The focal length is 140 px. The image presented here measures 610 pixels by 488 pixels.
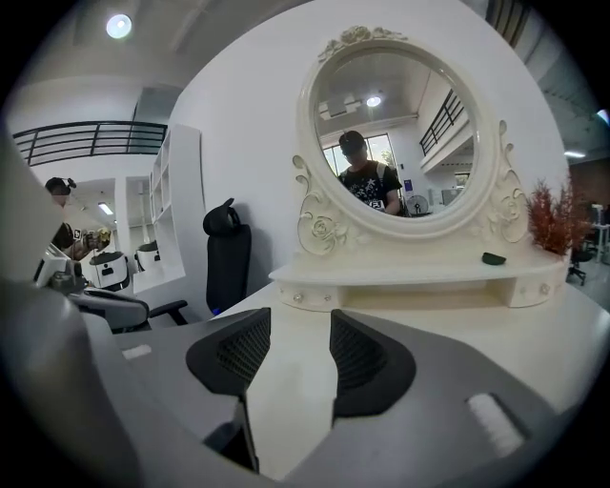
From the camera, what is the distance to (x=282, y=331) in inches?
10.80

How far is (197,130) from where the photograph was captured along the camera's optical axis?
0.866 m

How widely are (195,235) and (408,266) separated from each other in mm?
1193

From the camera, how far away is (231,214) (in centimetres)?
72.2

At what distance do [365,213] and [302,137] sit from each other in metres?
0.276

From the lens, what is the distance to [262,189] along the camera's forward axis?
0.602 m

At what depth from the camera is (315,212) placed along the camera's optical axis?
1.317 ft

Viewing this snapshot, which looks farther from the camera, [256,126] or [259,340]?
[256,126]

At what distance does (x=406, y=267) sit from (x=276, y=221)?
0.481 meters

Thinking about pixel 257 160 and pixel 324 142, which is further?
pixel 257 160

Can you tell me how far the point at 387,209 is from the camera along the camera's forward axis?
0.316 meters

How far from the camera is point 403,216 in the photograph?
29.8cm

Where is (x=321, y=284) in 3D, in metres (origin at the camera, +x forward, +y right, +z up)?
(0.285, 0.035, -0.089)

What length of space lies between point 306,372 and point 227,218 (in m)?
0.585

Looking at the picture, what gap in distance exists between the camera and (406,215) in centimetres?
29.6

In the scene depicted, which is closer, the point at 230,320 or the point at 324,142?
the point at 230,320

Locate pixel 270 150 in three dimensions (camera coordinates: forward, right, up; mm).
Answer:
(534, -141, 376)

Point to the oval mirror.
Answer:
(392, 142)
